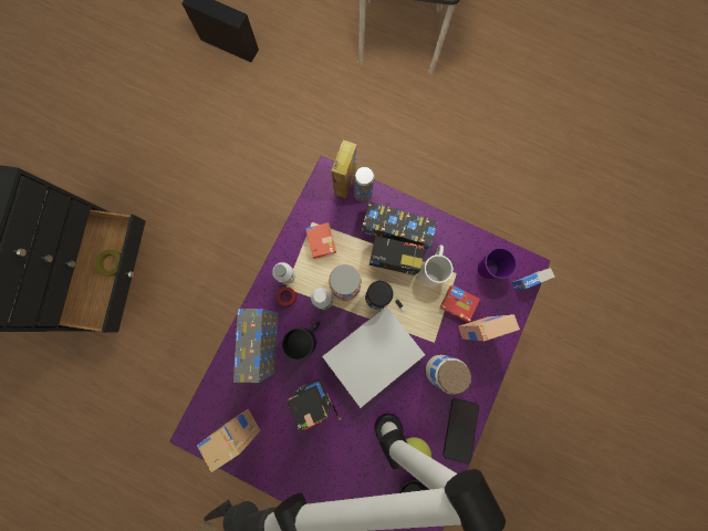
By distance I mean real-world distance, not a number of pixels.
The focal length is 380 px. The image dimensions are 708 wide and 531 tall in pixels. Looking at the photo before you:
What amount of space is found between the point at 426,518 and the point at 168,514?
1635mm

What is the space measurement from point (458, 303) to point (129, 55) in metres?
2.16

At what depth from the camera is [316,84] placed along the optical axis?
1.99m

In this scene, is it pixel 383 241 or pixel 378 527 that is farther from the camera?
pixel 383 241

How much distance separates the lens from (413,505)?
20.39 inches

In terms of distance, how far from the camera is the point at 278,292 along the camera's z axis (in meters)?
1.03

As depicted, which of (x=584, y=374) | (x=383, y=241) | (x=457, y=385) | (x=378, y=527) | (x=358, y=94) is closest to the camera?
(x=378, y=527)

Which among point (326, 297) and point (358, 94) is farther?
point (358, 94)

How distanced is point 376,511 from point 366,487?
0.48 m

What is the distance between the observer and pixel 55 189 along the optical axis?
143.1 cm

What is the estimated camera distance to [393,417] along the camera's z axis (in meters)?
0.97

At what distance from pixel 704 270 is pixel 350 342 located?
1.93 m

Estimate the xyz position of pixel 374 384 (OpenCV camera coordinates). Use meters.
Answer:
(0.053, 0.308, 0.974)

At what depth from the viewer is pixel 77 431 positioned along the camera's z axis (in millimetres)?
1694

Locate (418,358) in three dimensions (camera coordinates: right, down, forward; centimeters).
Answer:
(16.9, 24.5, 98.5)

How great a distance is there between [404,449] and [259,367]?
0.35 m

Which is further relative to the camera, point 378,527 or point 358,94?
point 358,94

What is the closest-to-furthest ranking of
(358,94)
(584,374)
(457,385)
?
1. (457,385)
2. (584,374)
3. (358,94)

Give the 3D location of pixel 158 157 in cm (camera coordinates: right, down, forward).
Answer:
(-99.3, -54.8, 191.4)

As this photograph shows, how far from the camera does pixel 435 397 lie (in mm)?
1012

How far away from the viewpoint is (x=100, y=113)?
1951 mm

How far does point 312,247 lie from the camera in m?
1.05

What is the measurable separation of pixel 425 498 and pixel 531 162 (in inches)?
72.24
